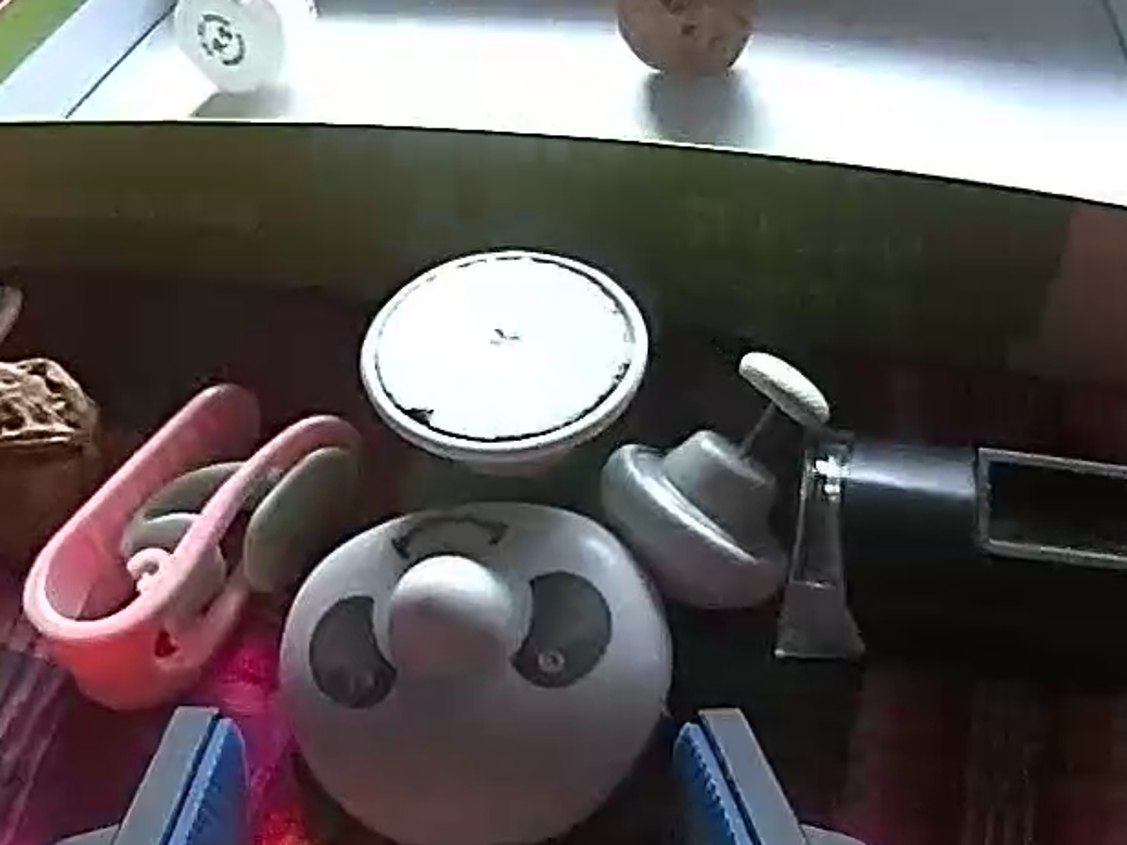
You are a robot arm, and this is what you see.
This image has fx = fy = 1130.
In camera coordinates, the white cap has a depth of 8.7 inches.
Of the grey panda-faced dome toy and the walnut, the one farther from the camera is the walnut.
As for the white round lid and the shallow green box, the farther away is the shallow green box.
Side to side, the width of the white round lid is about 1.3 inches.
